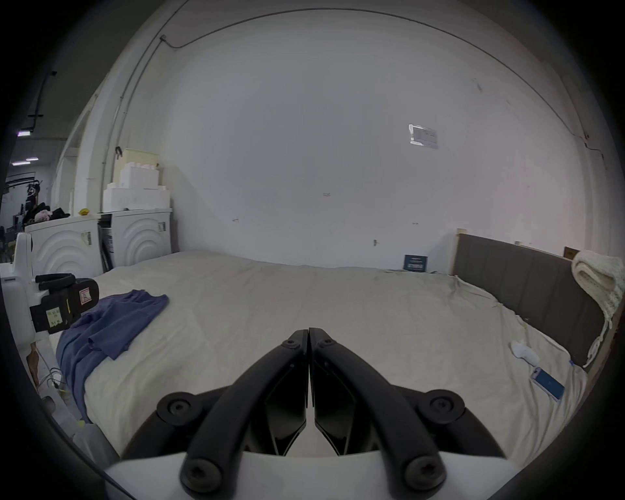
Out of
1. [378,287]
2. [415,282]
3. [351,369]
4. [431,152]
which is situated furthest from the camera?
[431,152]

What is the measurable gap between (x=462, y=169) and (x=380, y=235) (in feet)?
2.74

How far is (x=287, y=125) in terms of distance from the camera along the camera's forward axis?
1.08 metres

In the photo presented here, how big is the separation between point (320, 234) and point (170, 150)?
5.228 ft

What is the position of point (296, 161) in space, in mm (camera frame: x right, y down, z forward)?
(-107, -584, 1124)

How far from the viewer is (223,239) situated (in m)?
1.29

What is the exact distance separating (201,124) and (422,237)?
76.36 inches

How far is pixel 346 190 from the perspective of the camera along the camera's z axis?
44.25 inches

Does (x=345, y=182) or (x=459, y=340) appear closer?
(x=459, y=340)

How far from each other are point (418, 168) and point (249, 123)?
1.23 metres

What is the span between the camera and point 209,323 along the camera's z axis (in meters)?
0.46

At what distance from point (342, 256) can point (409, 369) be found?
0.90 metres

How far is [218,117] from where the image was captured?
111.0 cm

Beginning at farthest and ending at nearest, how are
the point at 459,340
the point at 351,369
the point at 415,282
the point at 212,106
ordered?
the point at 212,106, the point at 415,282, the point at 459,340, the point at 351,369

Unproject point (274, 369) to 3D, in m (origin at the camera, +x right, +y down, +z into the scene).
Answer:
(-0.016, 0.049, 0.065)

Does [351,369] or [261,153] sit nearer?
[351,369]

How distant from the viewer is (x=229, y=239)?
128.3cm

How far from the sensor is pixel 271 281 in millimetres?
852

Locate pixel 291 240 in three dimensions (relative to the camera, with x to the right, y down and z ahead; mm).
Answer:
(-141, -70, 1224)

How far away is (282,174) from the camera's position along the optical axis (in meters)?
1.15

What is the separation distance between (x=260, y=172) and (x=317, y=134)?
1.510ft

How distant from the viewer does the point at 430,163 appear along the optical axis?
101.0cm

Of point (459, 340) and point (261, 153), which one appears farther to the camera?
point (261, 153)
